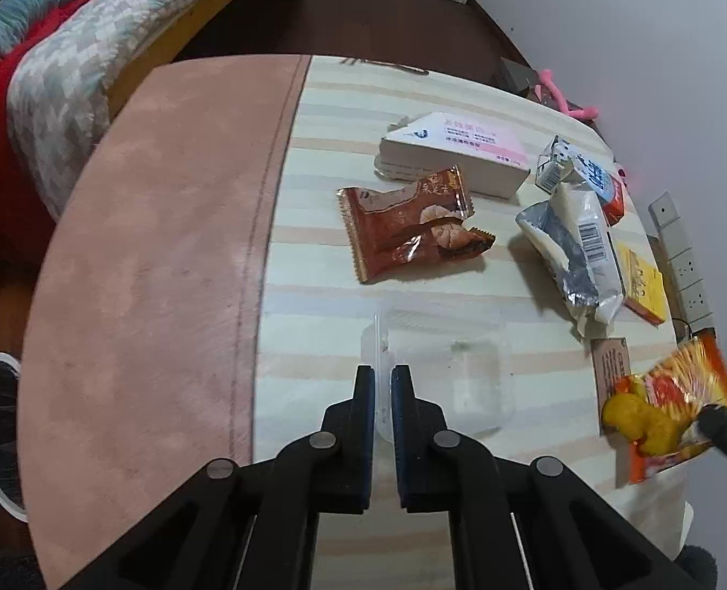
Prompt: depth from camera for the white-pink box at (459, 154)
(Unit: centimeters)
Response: 20.2 cm

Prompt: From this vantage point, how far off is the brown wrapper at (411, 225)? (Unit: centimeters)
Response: 17.8 cm

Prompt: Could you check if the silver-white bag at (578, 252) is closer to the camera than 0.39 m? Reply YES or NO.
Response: YES

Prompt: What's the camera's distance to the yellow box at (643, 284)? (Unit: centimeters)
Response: 21.9 cm

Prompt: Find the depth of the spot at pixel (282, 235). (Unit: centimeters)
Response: 19.8 cm

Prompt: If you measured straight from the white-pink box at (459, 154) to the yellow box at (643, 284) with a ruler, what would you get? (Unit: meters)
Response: 0.206 m

